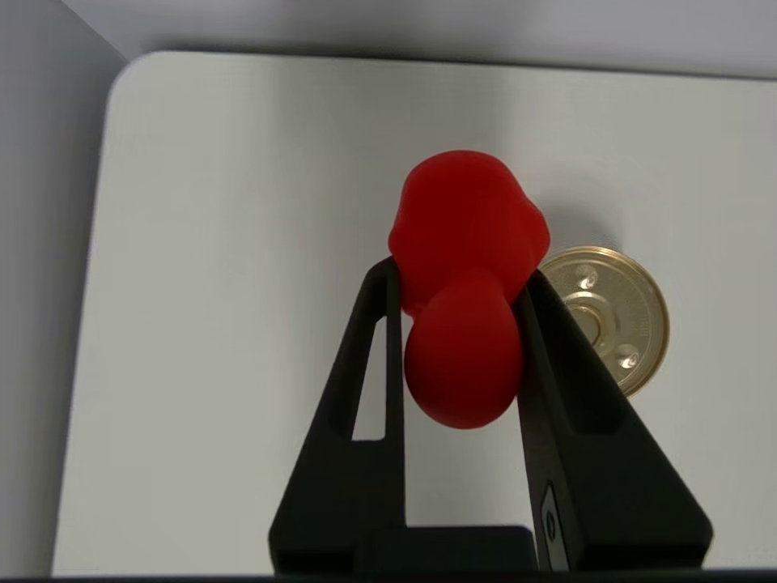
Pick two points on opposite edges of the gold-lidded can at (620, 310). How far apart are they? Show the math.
Real size ≈ 6.0 cm
Edge pixels: (578, 247), (658, 366)
Apparent size = √((658 - 578)² + (366 - 247)²) = 143 px
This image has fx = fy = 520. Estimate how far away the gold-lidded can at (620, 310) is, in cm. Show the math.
Depth = focal length · real size / apparent size = 520 · 6.0 / 143 = 21.8 cm
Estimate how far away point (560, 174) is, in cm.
26.2
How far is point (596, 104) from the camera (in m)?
0.265
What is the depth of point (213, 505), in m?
0.252
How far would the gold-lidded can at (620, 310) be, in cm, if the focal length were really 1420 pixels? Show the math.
Depth = focal length · real size / apparent size = 1420 · 6.0 / 143 = 59.6 cm
